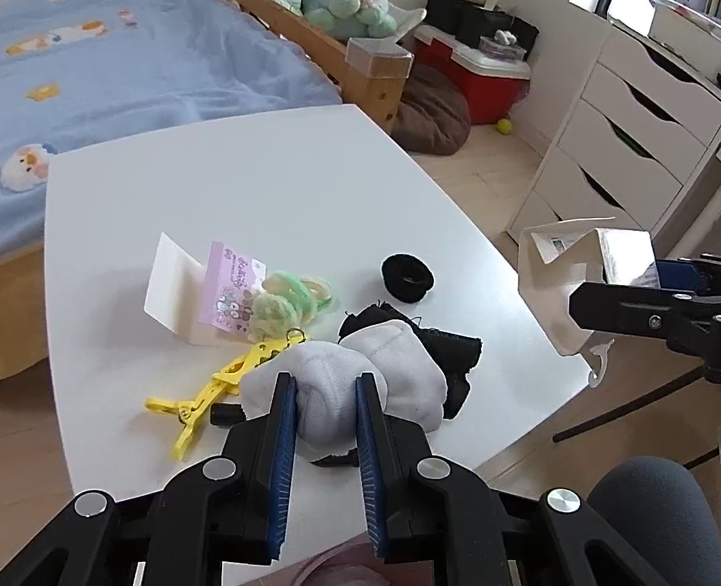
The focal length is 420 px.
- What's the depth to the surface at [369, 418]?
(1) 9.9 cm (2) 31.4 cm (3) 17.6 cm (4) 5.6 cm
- (1) 9.9 cm
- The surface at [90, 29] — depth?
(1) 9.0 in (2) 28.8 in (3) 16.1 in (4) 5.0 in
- (2) 28.8 in
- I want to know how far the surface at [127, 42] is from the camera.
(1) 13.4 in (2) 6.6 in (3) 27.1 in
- (3) 27.1 in
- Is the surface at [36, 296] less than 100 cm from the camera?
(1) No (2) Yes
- (2) Yes
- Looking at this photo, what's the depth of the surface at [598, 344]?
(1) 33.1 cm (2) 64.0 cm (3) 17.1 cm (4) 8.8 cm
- (3) 17.1 cm
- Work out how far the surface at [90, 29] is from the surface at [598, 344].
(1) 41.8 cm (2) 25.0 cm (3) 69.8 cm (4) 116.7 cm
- (4) 116.7 cm
